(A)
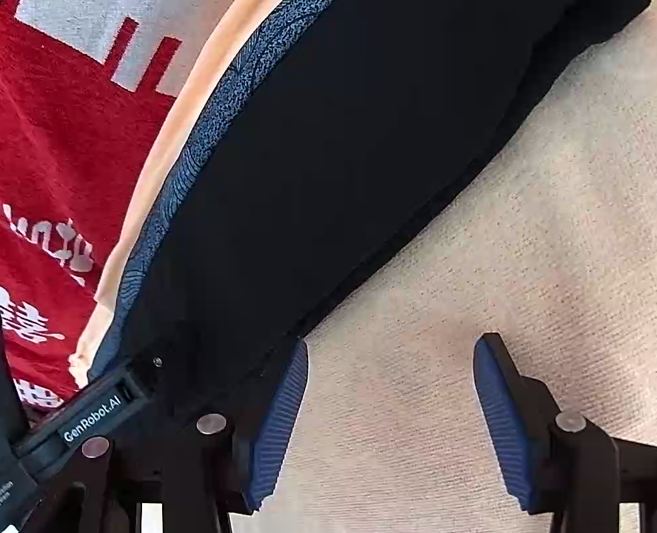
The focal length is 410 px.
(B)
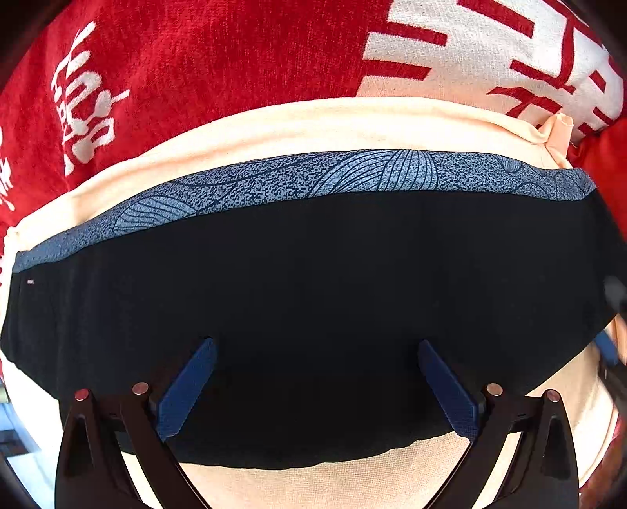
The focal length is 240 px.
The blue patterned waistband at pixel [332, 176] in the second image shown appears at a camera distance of 19.0 centimeters.
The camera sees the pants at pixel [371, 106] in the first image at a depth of 15.5 centimeters.
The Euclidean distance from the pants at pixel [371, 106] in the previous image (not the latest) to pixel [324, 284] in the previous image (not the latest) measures 7.7 centimeters.
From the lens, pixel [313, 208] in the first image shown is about 18.3 centimeters away.
